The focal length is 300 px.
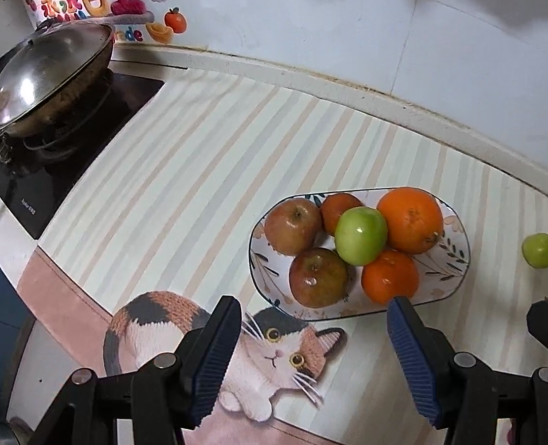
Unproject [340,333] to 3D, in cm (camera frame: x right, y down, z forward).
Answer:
(7.3, 12.8, 32.3)

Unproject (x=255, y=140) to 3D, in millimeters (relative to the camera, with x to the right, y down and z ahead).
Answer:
(-30, -129, 465)

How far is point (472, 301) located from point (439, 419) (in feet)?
1.141

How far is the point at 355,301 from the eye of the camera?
327 millimetres

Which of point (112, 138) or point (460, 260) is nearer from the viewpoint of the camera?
point (460, 260)

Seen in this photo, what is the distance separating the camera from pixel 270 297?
32.2cm

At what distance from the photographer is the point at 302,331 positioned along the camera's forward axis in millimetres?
328

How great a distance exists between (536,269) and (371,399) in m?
0.322

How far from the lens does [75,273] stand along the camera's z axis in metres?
0.377

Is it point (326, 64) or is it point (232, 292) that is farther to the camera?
point (326, 64)

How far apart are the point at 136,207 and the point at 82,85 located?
9.63 inches

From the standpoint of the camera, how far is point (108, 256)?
38.7cm

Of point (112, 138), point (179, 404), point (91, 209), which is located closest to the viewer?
point (179, 404)

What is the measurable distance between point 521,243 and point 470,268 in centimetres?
11.8

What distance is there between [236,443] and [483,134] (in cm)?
57.0

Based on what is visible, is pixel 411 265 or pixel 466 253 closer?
pixel 411 265

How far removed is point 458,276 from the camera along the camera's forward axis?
31.5cm

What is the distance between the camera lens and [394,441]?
0.254m

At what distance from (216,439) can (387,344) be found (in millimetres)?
226

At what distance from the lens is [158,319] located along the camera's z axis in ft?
1.125

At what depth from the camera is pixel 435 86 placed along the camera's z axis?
38.2 cm

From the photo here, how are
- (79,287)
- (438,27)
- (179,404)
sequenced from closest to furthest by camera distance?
(179,404), (438,27), (79,287)

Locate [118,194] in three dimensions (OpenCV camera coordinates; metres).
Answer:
(-0.249, -0.043, 0.435)
